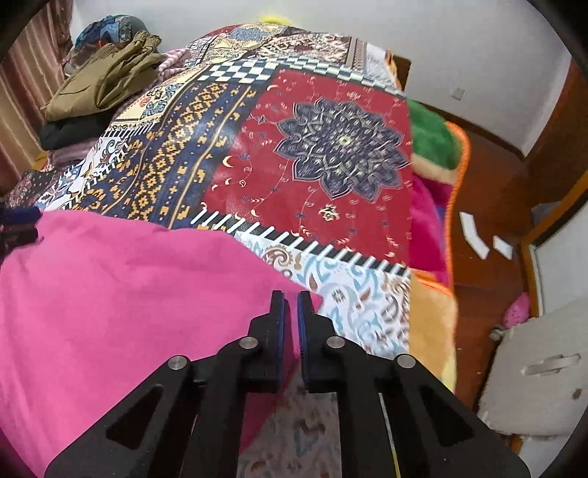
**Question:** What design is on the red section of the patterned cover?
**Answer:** A dark, flower-like medallion

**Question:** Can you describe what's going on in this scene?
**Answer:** A black gripper is holding or touching a bright pink cloth that is spread over a bed with a colourful patterned cover. More folded fabrics are piled at the far left corner of the bed. A dark reddish-brown floor and a pale wall can be seen beyond it.

**Question:** What's the depth to the bedspread at pixel (312, 147)?
**Answer:** 179 mm

**Question:** From where this photo was taken, how far away is the surface at (314, 280)?
**Answer:** 133 mm

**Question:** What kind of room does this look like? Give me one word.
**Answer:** Bedroom

**Question:** From the camera, how far is the surface at (343, 325)?
**Answer:** 116 mm

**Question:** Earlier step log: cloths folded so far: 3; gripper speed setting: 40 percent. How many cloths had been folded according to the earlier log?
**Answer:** The log says 3 cloths had been folded.

